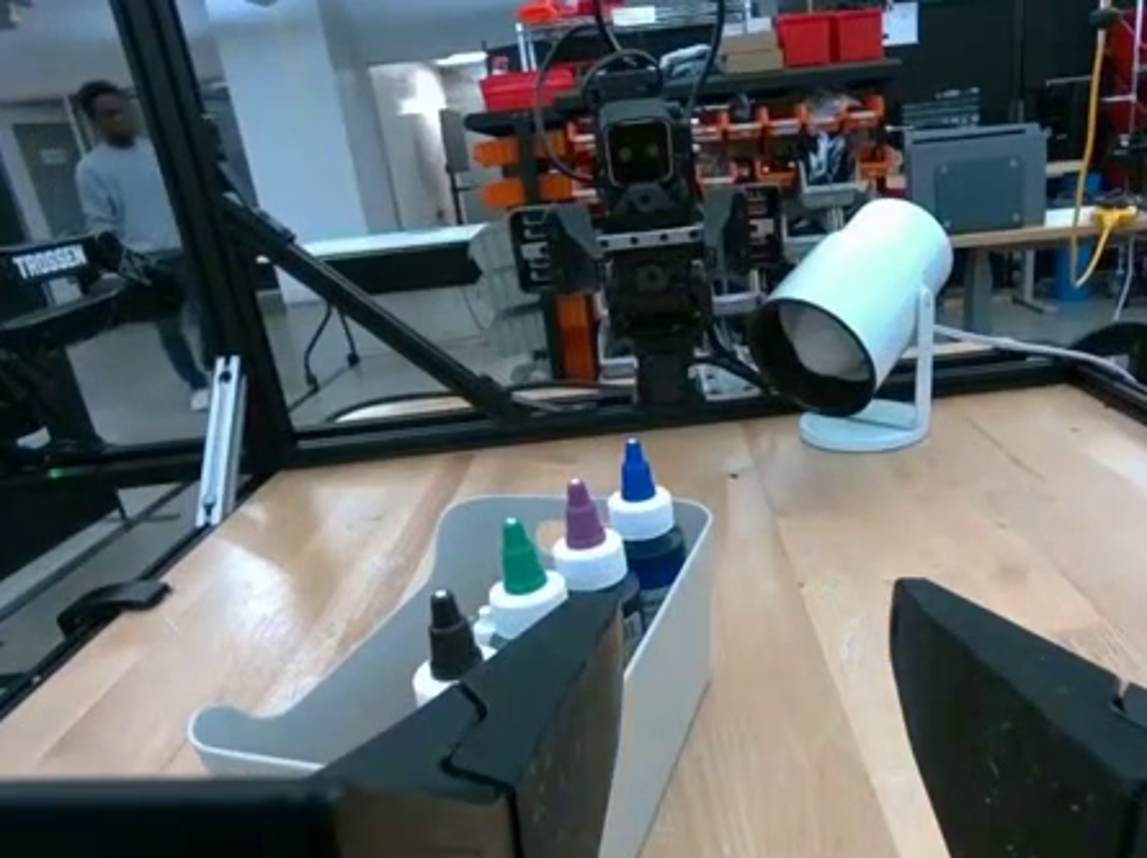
Which direction should a lid resting on the blue bottle at column 637, row 506 be shifted in the image to cover the white lamp instead, left or right?
1. left
2. right

2

Seen from the camera, does reaching the blue bottle at column 637, row 506 from its right put the hand between the white lamp and the blue bottle at column 637, row 506?
1. yes
2. no

1

Trimming the image upward from its lower edge, which of the blue bottle at column 637, row 506 or the white lamp is the first to be trimmed off?
1. the white lamp
2. the blue bottle

2

A graduated filter darkens the photo progressively toward its bottom edge. Which of the white lamp or the blue bottle at column 637, row 506 gets darkened more?
1. the white lamp
2. the blue bottle

2

